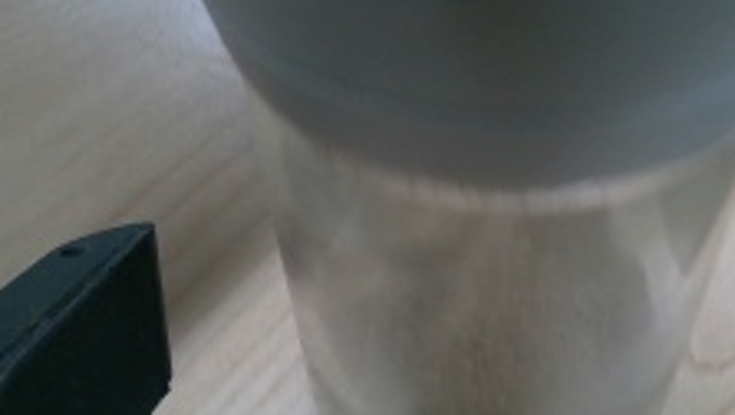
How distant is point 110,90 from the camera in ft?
0.62

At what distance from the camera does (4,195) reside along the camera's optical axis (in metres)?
0.17

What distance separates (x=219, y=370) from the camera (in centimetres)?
14.0

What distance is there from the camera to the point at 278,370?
14.1 centimetres

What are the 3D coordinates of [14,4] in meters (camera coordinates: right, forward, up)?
(-0.102, 0.213, 0.059)

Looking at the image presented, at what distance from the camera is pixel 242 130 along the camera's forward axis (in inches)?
7.01

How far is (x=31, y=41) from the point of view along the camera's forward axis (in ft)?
0.67

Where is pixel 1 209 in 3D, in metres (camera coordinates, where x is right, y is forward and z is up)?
(-0.083, 0.168, 0.000)

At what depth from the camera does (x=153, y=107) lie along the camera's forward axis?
184mm

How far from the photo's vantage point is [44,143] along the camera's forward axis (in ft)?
0.59

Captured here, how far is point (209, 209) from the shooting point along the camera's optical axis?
0.540 feet
